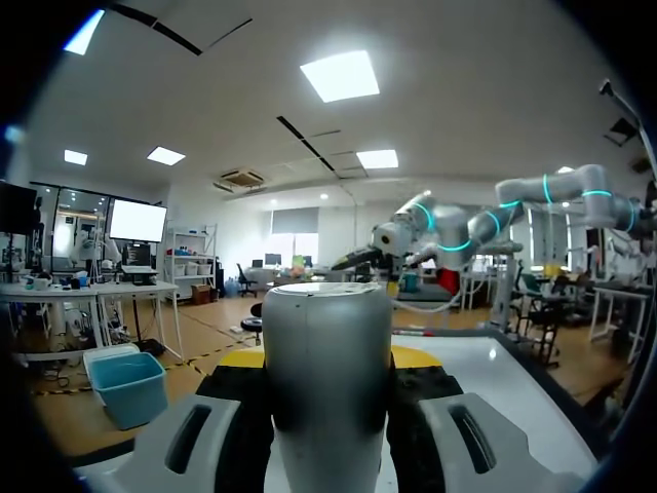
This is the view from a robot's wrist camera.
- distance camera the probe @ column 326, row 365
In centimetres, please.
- 6.8 centimetres.
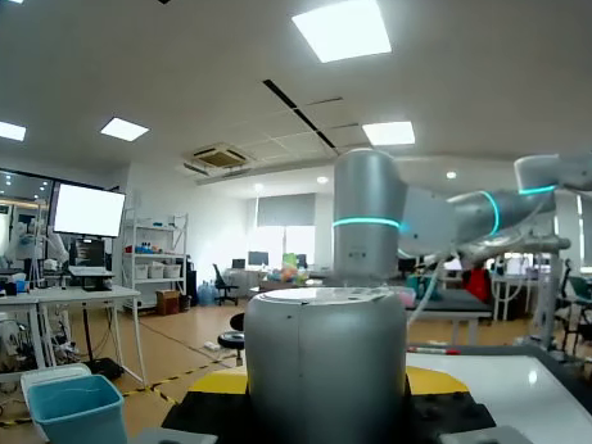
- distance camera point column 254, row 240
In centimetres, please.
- 586.2 centimetres.
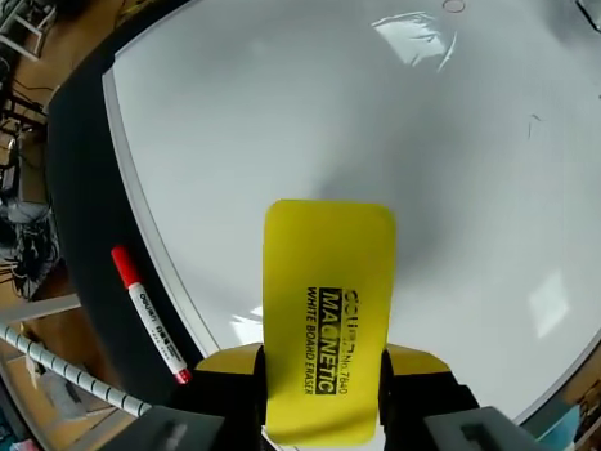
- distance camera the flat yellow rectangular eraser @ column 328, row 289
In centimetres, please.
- 9.0 centimetres.
